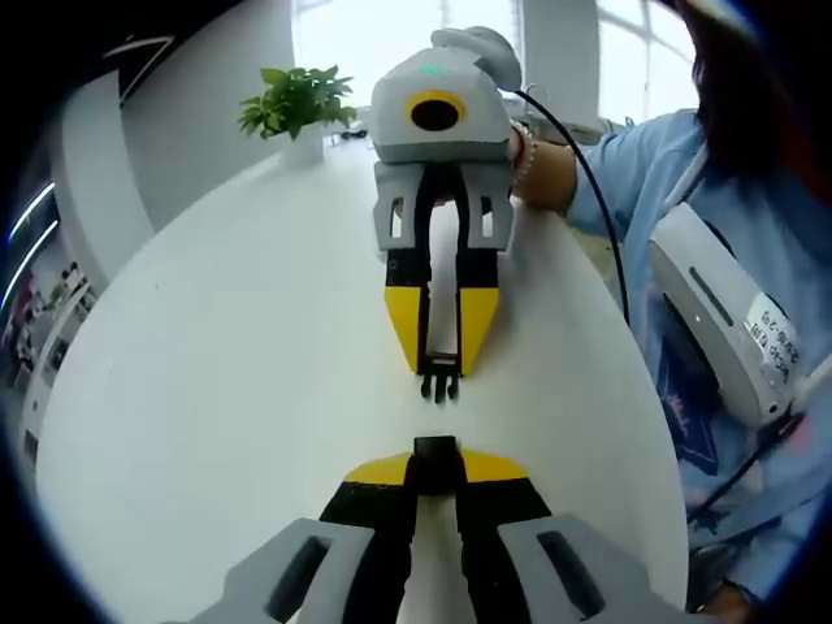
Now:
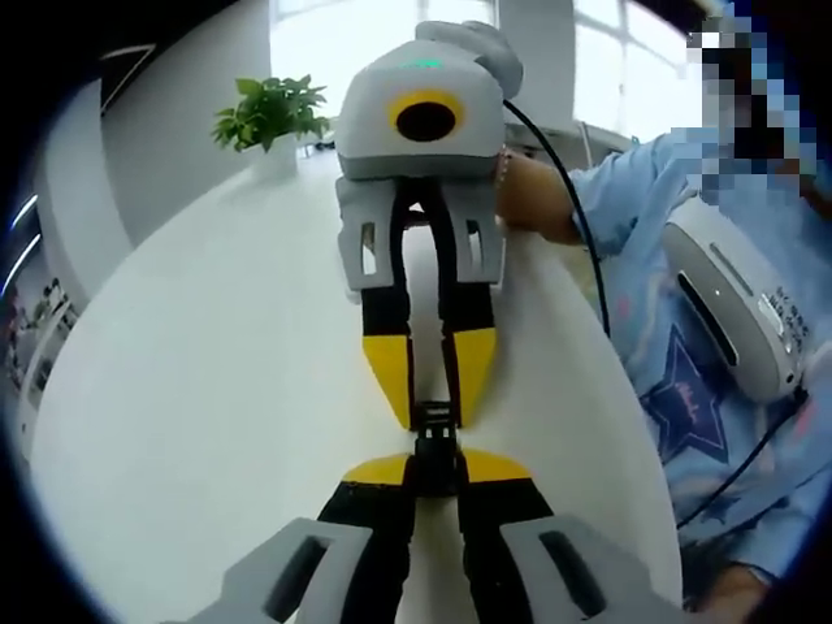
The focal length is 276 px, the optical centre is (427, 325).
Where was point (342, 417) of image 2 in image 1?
[362, 375]
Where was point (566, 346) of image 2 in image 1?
[576, 323]
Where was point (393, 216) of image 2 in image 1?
[419, 192]
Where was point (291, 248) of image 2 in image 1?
[320, 228]
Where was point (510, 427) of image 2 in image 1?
[518, 390]
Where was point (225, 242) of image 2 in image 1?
[254, 223]
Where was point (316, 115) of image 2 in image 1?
[343, 104]
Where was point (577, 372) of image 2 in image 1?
[586, 347]
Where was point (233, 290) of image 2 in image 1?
[262, 265]
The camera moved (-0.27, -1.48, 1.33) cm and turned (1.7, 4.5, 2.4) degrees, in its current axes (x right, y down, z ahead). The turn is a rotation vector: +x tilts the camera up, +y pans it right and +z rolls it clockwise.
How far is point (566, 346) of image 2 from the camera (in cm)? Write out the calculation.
Match in image 1: (576, 323)
Lens distortion: too large to triangulate
Estimated depth ≈ 16.9 cm
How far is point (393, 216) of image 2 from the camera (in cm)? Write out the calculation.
Match in image 1: (419, 192)
Lens distortion: too large to triangulate
Estimated depth ≈ 13.3 cm
